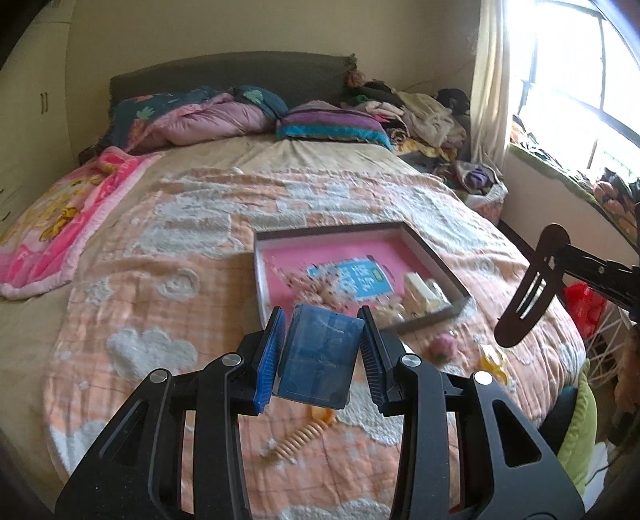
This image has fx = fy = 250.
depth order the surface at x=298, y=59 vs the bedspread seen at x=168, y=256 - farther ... the surface at x=298, y=59
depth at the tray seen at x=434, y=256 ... 41 cm
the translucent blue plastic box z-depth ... 9 cm
